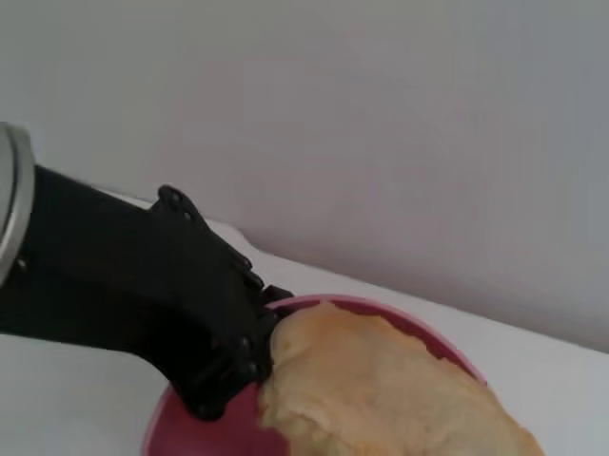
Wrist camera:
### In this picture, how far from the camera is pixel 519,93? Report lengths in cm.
38.8 centimetres

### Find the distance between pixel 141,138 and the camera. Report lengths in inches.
21.0 inches

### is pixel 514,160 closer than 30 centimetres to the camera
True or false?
False

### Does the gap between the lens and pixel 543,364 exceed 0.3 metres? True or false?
True

